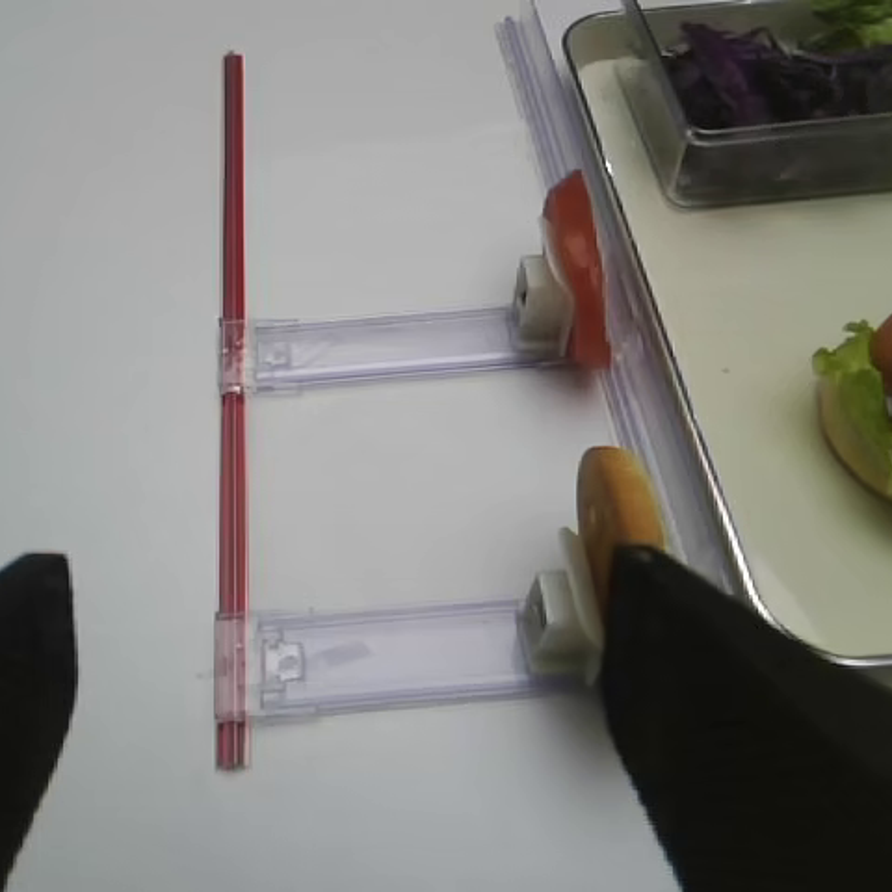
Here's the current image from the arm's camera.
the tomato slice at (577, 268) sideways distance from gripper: Right by 10 cm.
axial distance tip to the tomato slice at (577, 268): 25 cm.
